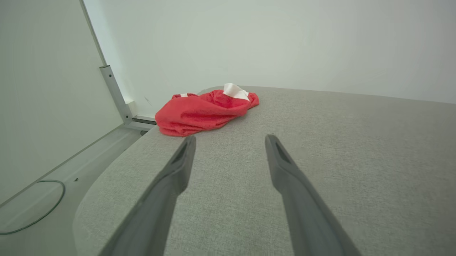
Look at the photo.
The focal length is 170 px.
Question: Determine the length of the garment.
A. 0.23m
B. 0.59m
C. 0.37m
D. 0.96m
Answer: A. 0.23m

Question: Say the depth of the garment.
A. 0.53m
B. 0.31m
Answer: B. 0.31m

